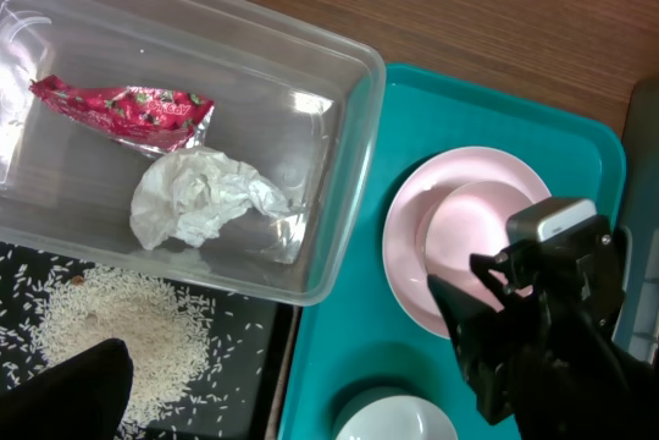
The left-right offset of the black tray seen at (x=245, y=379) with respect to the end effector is 7.1 centimeters to the left.
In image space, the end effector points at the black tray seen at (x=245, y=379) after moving down.
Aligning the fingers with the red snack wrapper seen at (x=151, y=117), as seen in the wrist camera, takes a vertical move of 0.5 centimeters up.
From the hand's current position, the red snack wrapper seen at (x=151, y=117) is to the left.
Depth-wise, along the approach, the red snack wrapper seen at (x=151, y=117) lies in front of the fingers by 25.9 centimeters.
